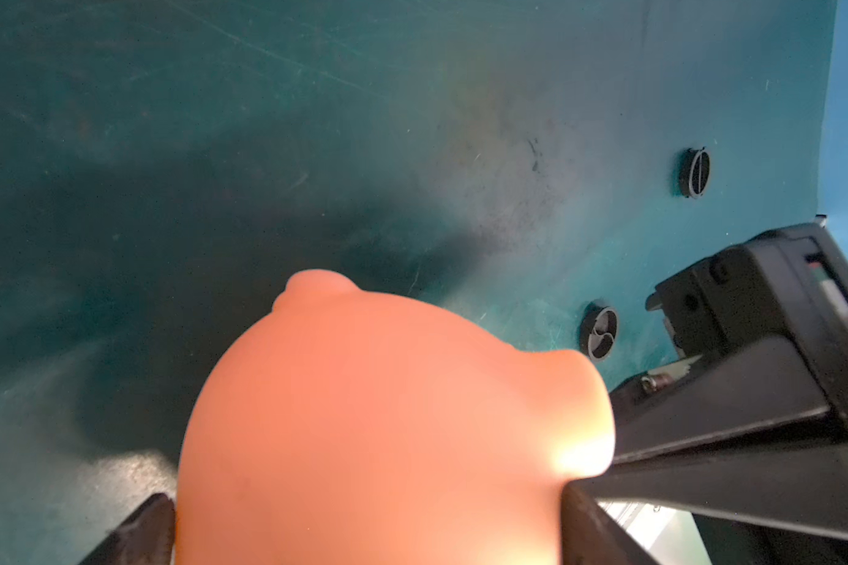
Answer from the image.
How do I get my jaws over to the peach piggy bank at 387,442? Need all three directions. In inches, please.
0.2 to the right, then 0.8 up, then 0.3 back
